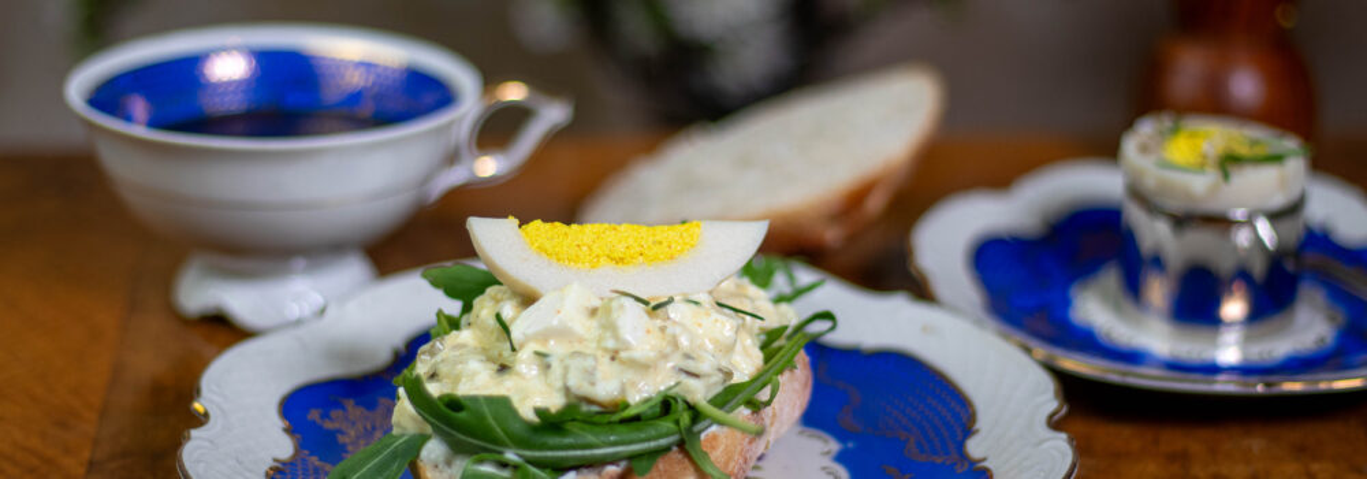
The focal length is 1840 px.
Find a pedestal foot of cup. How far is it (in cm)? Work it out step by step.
Pixel: (267, 285)
Edge pixels: (171, 293), (373, 277)
Size in the image = √((373 − 171)² + (293 − 277)²) = 203 px
Actual size ≈ 5.0 cm
Distance from the camera = focal length × actual size / size in the image = 1840 × 5.0 / 203 = 45.3 cm
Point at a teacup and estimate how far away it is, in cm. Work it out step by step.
Pixel: (290, 151)
Edge pixels: (101, 163), (569, 118)
Size in the image = √((569 − 101)² + (163 − 118)²) = 470 px
Actual size ≈ 11.6 cm
Distance from the camera = focal length × actual size / size in the image = 1840 × 11.6 / 470 = 45.4 cm
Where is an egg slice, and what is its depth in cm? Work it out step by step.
Pixel: (614, 255)
Edge pixels: (475, 249), (753, 255)
Size in the image = √((753 − 475)² + (255 − 249)²) = 278 px
Actual size ≈ 5.6 cm
Distance from the camera = focal length × actual size / size in the image = 1840 × 5.6 / 278 = 37.1 cm
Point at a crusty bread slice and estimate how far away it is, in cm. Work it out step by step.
Pixel: (786, 160)
Edge pixels: (578, 218), (939, 117)
Size in the image = √((939 − 578)² + (218 − 117)²) = 375 px
Actual size ≈ 11.2 cm
Distance from the camera = focal length × actual size / size in the image = 1840 × 11.2 / 375 = 55.0 cm
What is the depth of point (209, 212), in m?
0.432
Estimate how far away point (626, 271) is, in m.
0.366
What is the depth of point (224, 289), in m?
0.450
